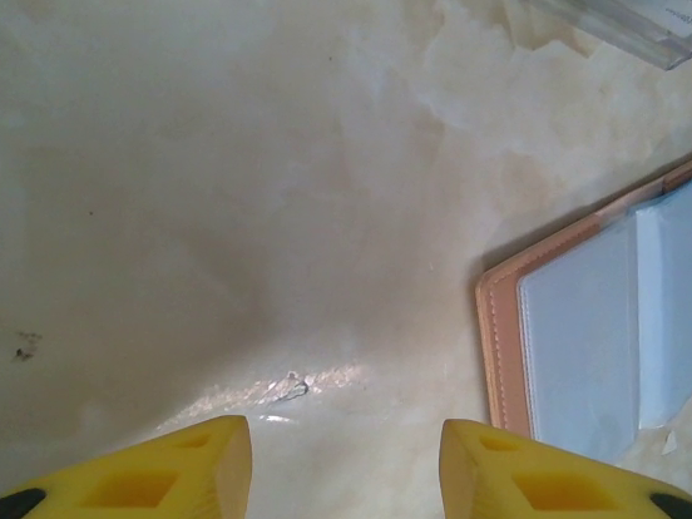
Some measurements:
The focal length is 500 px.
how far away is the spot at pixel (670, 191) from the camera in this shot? Close to 18.8 cm.
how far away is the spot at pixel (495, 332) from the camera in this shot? I'd estimate 14.5 cm.
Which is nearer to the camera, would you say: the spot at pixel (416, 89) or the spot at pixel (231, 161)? I'd say the spot at pixel (231, 161).
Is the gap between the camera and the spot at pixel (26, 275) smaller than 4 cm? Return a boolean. False
